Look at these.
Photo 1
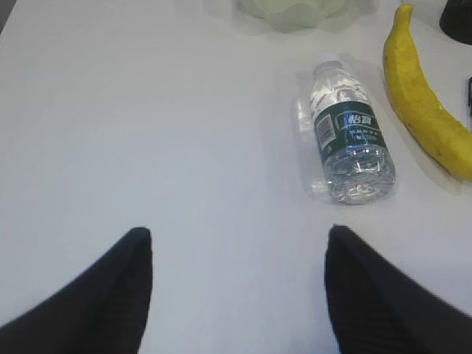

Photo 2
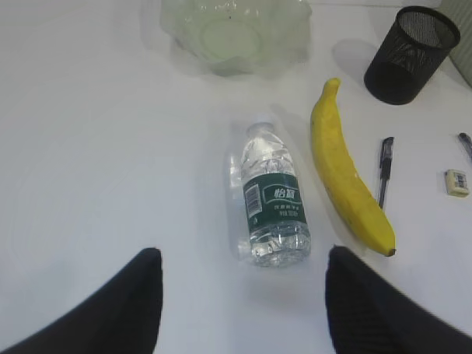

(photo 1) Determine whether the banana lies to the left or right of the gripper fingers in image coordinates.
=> Right.
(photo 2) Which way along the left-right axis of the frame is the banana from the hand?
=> Right.
